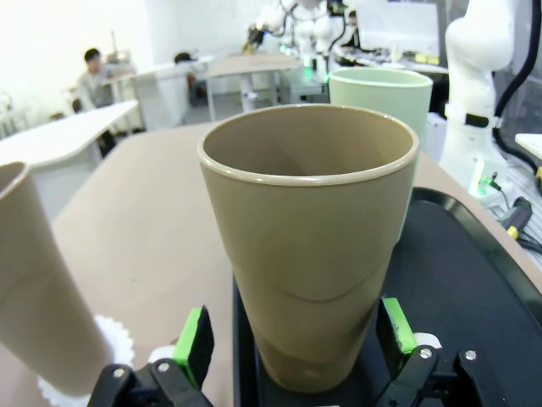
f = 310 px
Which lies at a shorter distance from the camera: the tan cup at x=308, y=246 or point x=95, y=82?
the tan cup at x=308, y=246

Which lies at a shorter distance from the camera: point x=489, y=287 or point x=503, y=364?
point x=503, y=364

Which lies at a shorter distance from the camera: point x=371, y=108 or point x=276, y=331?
point x=276, y=331

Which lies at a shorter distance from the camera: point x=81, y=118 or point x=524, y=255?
point x=524, y=255

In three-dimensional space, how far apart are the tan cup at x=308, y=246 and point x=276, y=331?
5.9 cm

